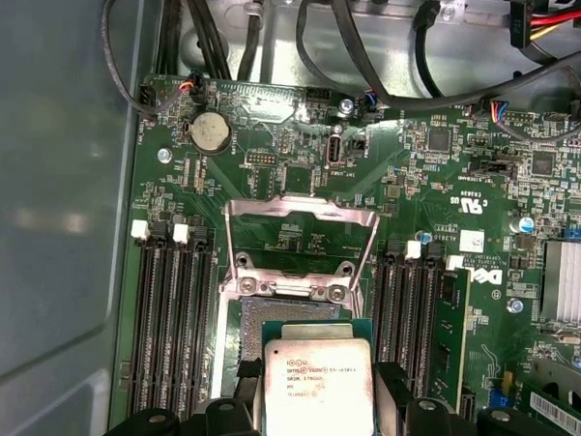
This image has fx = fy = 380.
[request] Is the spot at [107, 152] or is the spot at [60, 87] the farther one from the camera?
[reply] The spot at [107, 152].
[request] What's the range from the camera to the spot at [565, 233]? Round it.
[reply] I'd say 8 inches.
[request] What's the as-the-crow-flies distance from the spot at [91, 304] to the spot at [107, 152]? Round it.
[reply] The distance is about 3 inches.
